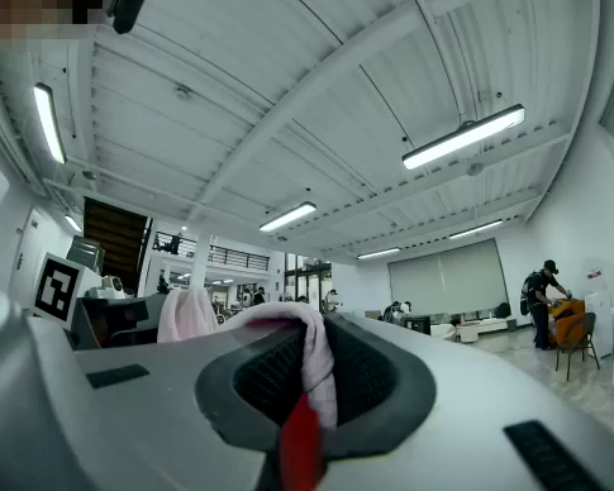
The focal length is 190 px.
Between the surface at column 279, row 166 and the surface at column 291, row 56, which is further from where the shot was taken?
The surface at column 279, row 166.

What's the range from the camera to the surface at column 193, row 182? Report lengths in m.
About 2.54 meters.

Can you tell how far the surface at column 280, row 228 is from the camera? Report lengths in m.
About 4.31 meters.

Range to the surface at column 291, row 175? Report lengths in m.
About 2.42 meters.

Distance of the surface at column 280, row 228 relative to the surface at column 291, row 175? Report lengths in m.
About 2.00 meters.

Need depth of the surface at column 284, row 165 from the camera. Report lengths in m.
About 2.21 meters.

